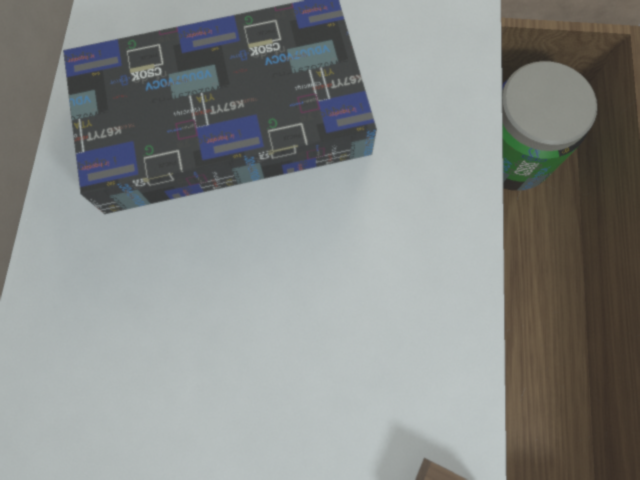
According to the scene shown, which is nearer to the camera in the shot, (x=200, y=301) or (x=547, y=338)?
(x=200, y=301)

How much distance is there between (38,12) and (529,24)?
3.045 ft

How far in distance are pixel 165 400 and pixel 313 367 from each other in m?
0.09

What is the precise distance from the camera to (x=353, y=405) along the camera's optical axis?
0.31 m

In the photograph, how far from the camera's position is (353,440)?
308 millimetres

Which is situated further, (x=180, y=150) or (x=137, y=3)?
(x=137, y=3)

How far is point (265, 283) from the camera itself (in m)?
0.33

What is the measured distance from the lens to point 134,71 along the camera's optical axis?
0.33 metres

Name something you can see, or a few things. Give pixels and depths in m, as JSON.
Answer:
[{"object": "box", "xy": [216, 104], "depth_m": 0.326}]

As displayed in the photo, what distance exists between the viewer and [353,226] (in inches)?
13.50

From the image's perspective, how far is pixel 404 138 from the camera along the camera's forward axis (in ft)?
1.18

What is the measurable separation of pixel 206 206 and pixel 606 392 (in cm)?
32.9

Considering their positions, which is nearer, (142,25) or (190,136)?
(190,136)

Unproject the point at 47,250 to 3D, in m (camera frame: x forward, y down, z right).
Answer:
(0.341, 0.007, -0.169)

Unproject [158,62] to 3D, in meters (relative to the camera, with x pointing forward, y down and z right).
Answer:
(0.335, -0.108, -0.098)

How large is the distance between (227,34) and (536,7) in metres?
1.60

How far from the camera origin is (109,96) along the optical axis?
0.33 meters

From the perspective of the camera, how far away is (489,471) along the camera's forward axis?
30.3cm
